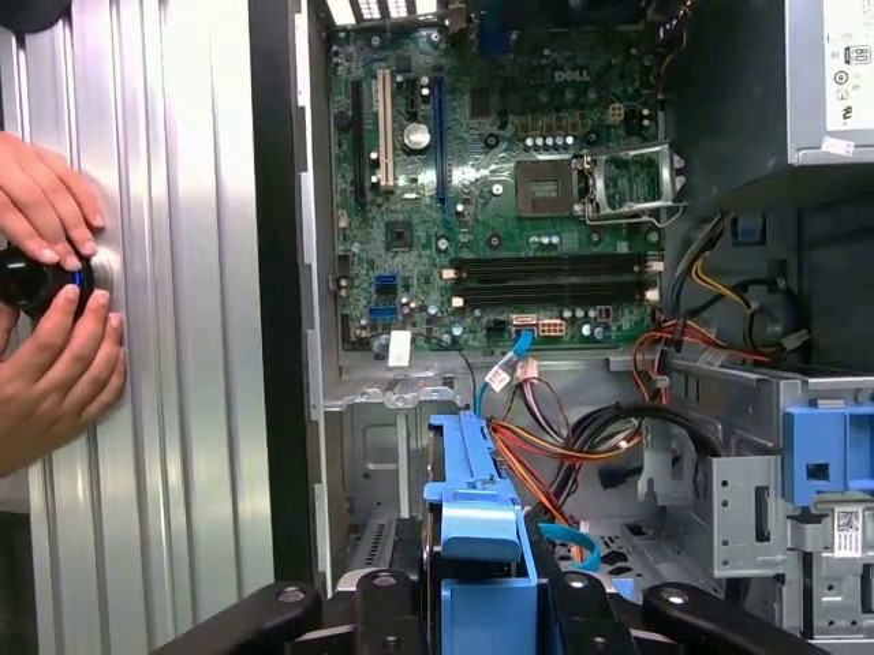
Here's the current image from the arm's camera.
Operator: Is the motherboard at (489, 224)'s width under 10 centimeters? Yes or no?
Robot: no
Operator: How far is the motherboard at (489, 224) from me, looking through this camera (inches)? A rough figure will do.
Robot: 16 inches
